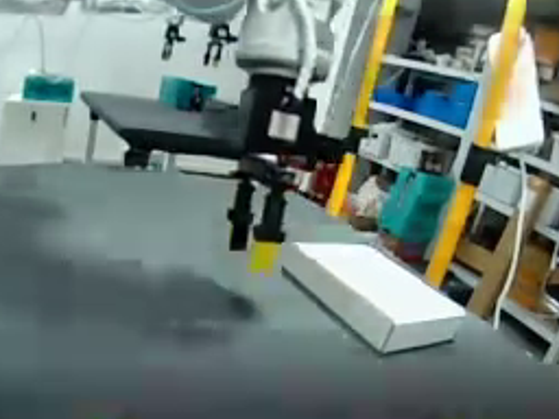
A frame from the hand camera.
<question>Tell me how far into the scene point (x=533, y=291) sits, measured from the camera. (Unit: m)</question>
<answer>2.527 m</answer>
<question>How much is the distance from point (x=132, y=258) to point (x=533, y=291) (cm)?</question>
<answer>269.8 cm</answer>
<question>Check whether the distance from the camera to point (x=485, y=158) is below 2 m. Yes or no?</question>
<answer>yes</answer>
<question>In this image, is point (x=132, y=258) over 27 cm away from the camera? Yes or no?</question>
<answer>yes</answer>
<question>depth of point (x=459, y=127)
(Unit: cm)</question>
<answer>302.2 cm</answer>
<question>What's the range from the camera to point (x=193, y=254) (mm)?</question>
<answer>611 mm</answer>
